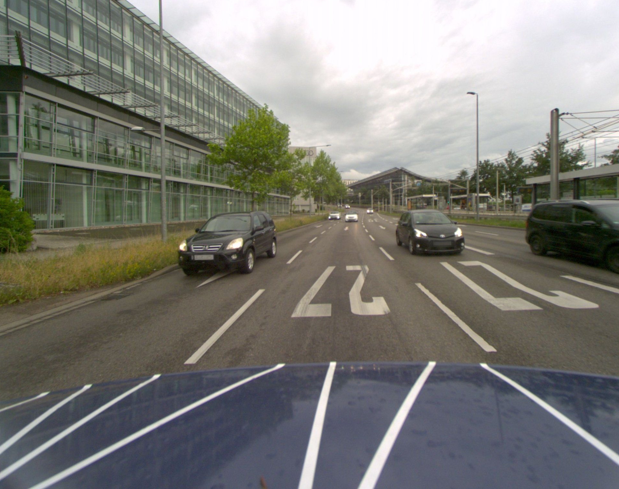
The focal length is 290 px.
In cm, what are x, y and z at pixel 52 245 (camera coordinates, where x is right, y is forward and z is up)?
(-1179, 1471, 2)

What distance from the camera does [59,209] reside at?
21.8 meters

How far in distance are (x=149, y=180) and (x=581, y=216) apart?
1111 inches

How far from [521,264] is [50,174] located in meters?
26.6

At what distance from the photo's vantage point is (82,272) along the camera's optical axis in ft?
24.2

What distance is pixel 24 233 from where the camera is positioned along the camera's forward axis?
12.2m

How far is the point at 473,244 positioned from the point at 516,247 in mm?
2876

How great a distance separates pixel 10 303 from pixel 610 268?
12076mm

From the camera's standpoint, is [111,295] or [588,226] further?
[588,226]

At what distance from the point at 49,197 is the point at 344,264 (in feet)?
62.7

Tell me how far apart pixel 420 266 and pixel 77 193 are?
23.3 metres

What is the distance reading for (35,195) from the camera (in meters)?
22.4

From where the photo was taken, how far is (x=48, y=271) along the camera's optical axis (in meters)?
7.05

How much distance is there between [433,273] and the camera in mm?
7338

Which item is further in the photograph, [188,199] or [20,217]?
[188,199]

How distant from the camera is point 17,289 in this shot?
6.33m

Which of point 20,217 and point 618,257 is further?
point 20,217

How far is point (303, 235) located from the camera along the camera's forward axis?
824 inches

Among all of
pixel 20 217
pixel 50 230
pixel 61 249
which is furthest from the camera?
pixel 50 230

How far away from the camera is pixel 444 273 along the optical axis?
24.2 ft

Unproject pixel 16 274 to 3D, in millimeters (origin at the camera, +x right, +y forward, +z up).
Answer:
(-5936, 6619, -576)

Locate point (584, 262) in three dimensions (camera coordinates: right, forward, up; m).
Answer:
(6.68, 6.65, -0.45)

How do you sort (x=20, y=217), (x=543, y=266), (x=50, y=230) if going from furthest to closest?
(x=50, y=230) > (x=20, y=217) > (x=543, y=266)
